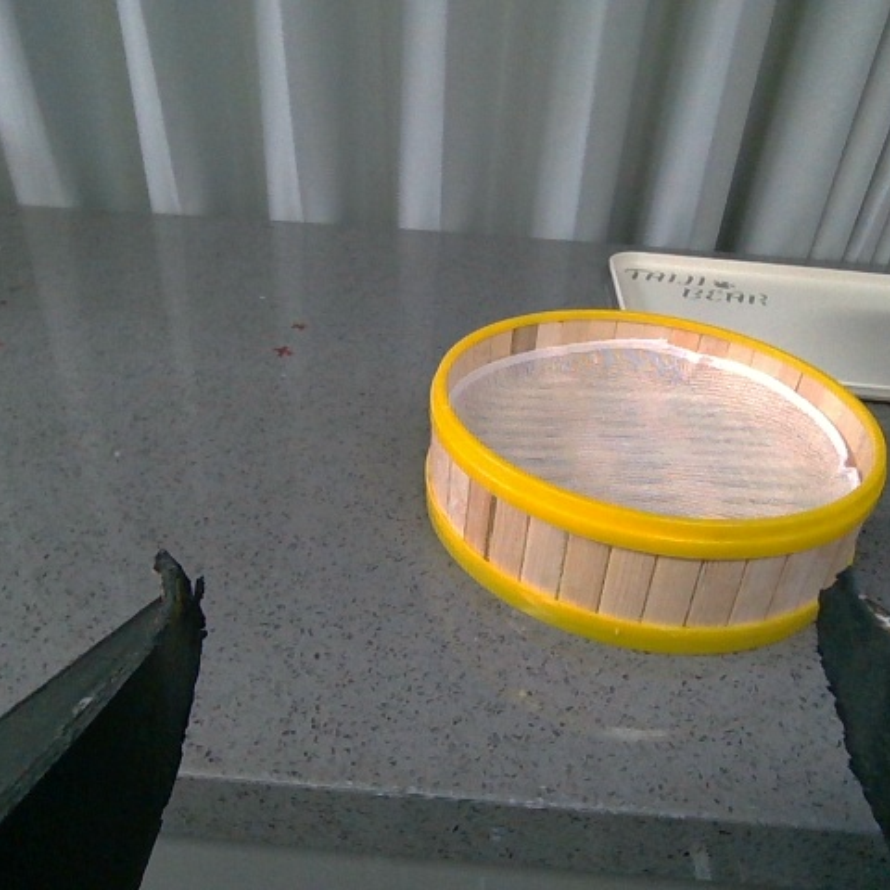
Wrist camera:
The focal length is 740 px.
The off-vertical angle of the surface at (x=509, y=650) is 90°.
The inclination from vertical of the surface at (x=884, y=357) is 89°.
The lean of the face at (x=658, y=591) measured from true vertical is 0°.
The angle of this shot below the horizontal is 32°.
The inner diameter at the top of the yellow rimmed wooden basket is 21.1cm.
